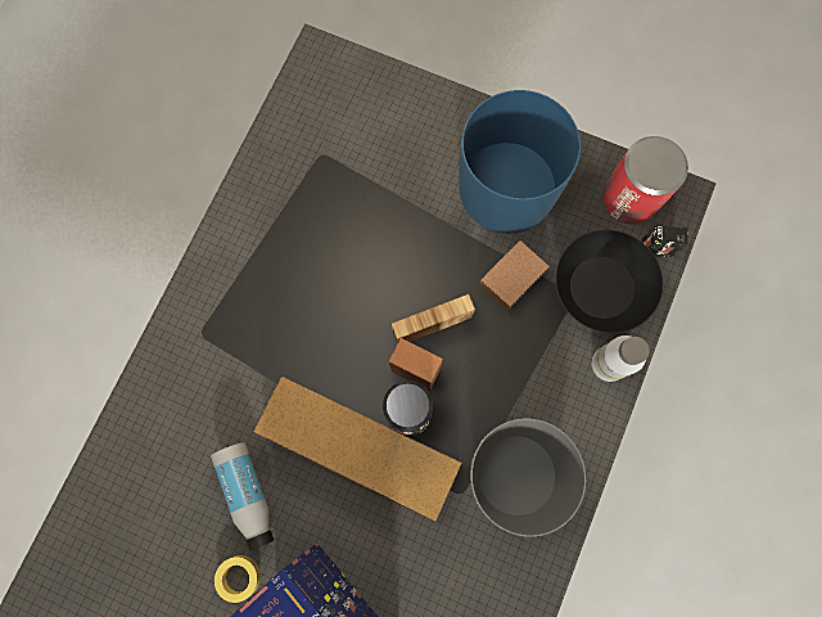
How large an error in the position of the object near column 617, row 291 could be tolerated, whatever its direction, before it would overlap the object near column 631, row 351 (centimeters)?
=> 0.9 cm
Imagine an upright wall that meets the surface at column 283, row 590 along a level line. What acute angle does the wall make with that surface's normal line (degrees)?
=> 0 degrees
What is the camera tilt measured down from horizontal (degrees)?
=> 78 degrees
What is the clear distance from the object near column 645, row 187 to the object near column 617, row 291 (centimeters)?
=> 2.7 cm
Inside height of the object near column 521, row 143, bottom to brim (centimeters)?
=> 12.6 cm
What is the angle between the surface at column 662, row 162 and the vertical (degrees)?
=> 90 degrees
